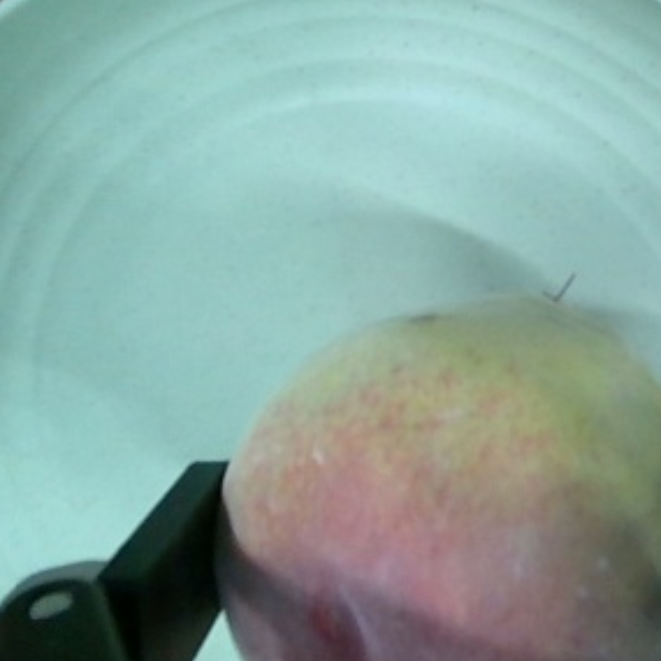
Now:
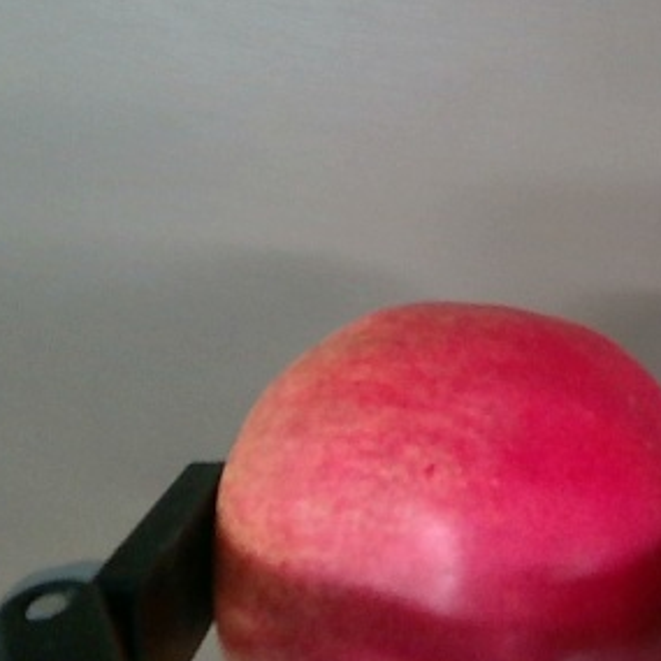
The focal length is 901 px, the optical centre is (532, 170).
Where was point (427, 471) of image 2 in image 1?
moved
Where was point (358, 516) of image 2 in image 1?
moved
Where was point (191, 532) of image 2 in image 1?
on the gripper
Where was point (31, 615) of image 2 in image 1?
on the gripper
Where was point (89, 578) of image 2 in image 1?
on the gripper
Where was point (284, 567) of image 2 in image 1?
moved
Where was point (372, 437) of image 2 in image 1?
moved
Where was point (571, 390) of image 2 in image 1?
moved
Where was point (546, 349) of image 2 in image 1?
moved
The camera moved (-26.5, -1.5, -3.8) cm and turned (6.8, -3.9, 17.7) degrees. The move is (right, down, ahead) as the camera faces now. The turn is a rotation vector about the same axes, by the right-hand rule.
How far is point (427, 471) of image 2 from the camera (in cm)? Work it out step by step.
Same point in image 1: it moved, so can't triangulate
Estimated depth ≈ 11.8 cm
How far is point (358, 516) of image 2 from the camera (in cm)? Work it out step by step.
Same point in image 1: it moved, so can't triangulate
Estimated depth ≈ 11.6 cm
